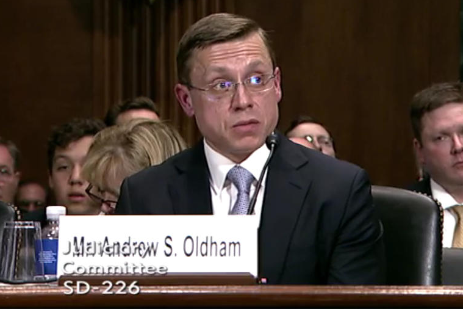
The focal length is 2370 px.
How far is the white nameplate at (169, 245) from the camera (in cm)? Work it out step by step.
Edges: (57, 245), (257, 245)
Actual size ≈ 36.7 cm
Apparent size = 257 − 57 = 200 px
Depth = focal length × actual size / apparent size = 2370 × 36.7 / 200 = 434.9 cm
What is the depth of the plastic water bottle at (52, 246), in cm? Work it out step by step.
Edges: (56, 205), (45, 277)
Actual size ≈ 16.9 cm
Apparent size = √((56 − 45)² + (277 − 205)²) = 73 px
Depth = focal length × actual size / apparent size = 2370 × 16.9 / 73 = 548.7 cm
